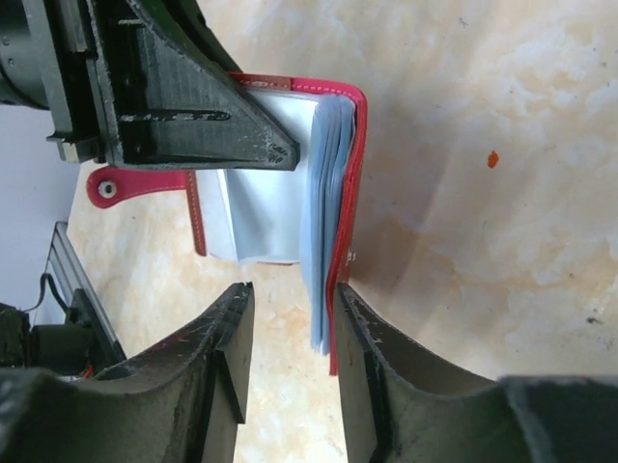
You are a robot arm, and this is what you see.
Answer this for the image: the spot at pixel [450, 179] closer to the camera than the spot at pixel [380, 114]?
a. Yes
b. No
Answer: a
Distance of the spot at pixel [170, 52] from the lens?
a. 4.4 cm
b. 17.4 cm
c. 8.7 cm
Answer: b
Tell me how far into the scene the spot at pixel [69, 149] sits, measured from the camera.
a. 7.8 cm
b. 17.7 cm
c. 5.2 cm
d. 11.8 cm
Answer: b
The spot at pixel [477, 169] is less than 39 cm from camera, true?
a. No
b. Yes
Answer: b
Let me know the depth of the spot at pixel [434, 308].
a. 19.3 cm
b. 11.1 cm
Answer: a
Kindly provide the distance between the spot at pixel [69, 149] and the spot at pixel [170, 52].
a. 6.0 cm
b. 3.9 cm
Answer: a
How far back from the lens is the spot at pixel [436, 258]?
a. 6.5 cm
b. 11.2 cm
c. 3.7 cm
d. 19.5 cm
Answer: d
